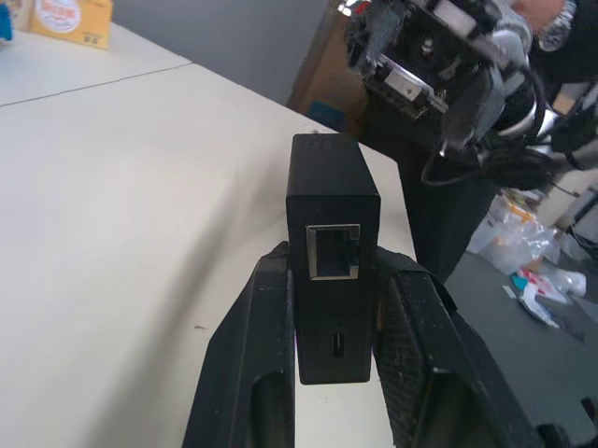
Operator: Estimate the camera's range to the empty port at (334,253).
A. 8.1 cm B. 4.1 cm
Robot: A.
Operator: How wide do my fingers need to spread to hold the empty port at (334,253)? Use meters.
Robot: 0.011 m
